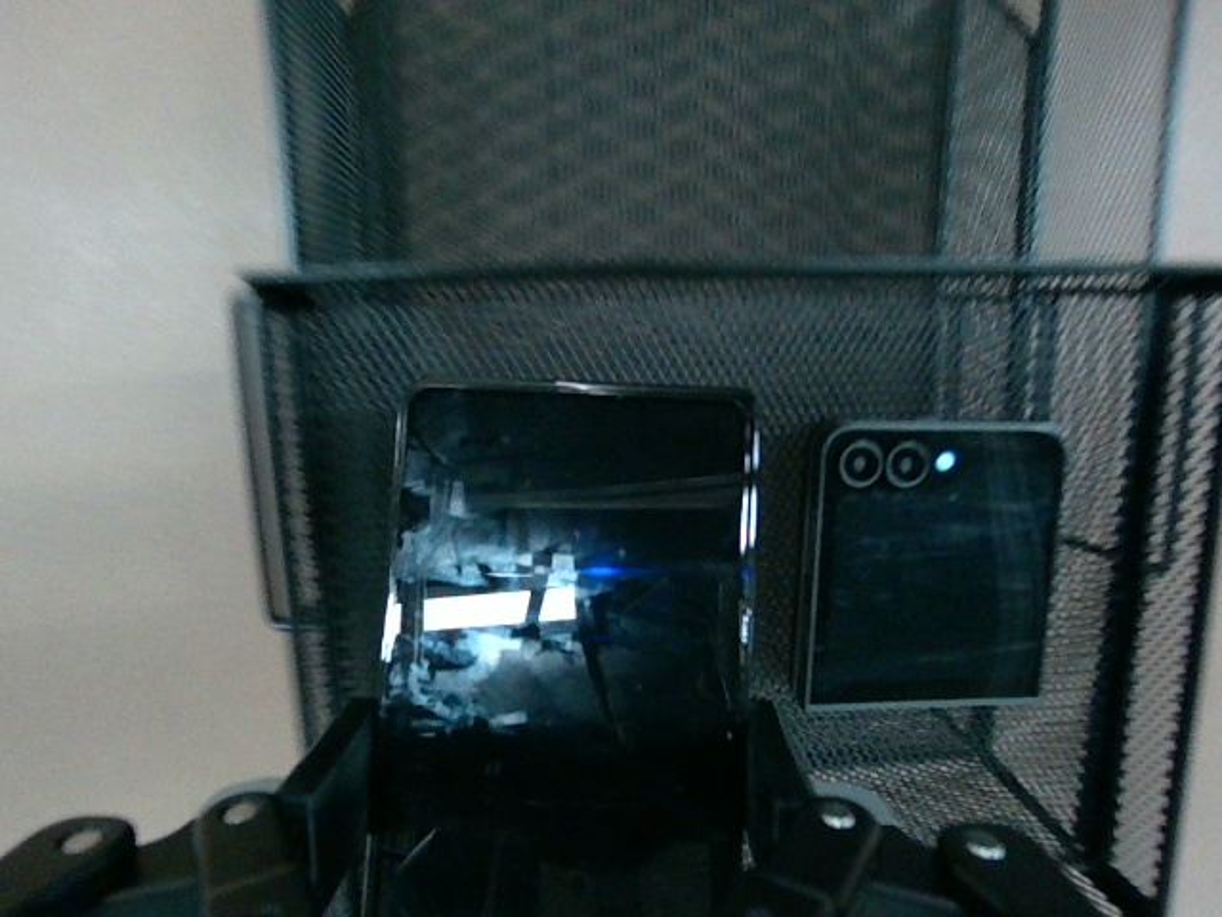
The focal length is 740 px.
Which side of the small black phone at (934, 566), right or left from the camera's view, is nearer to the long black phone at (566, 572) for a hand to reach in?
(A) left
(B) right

A

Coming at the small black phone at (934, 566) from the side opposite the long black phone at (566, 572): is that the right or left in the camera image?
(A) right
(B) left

A

